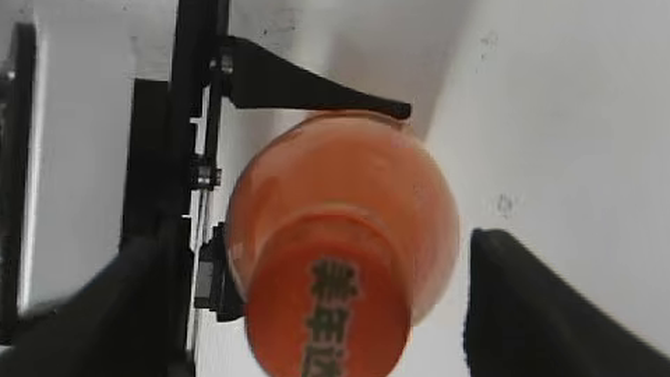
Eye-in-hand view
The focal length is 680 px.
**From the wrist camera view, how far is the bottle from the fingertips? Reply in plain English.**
Distance from the claw tips to the bottle is estimated at 0.6 in.

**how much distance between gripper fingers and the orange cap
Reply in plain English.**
The orange cap is located 0.5 in from the end effector's fingertips.

